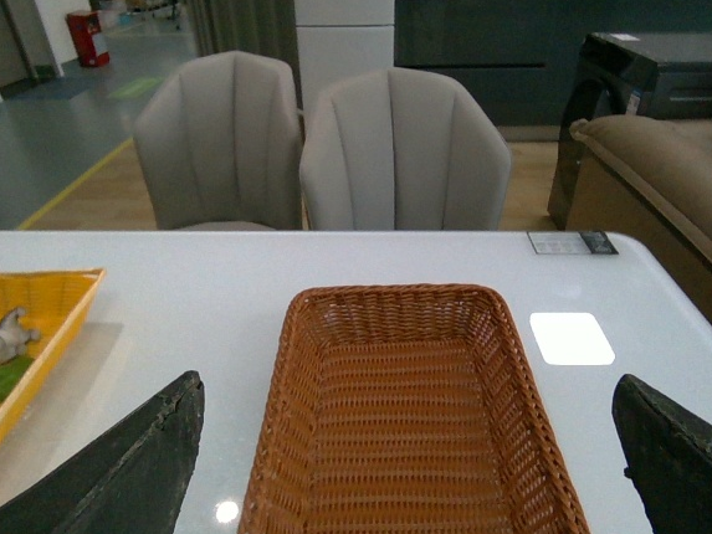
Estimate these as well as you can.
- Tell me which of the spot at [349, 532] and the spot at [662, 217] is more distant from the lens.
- The spot at [662, 217].
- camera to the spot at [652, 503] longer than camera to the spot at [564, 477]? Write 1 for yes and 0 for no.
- 0
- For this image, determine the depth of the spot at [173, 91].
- Close to 54.2 inches.
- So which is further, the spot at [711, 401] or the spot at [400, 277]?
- The farther one is the spot at [400, 277].
